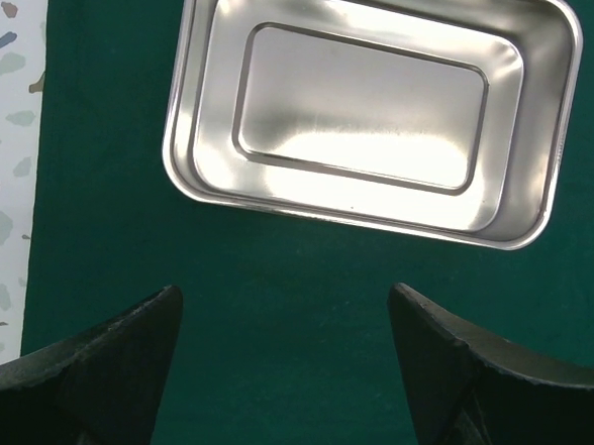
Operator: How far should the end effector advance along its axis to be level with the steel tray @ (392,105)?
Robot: 17.0 centimetres.
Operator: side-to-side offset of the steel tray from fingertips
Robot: Right by 7.0 centimetres.
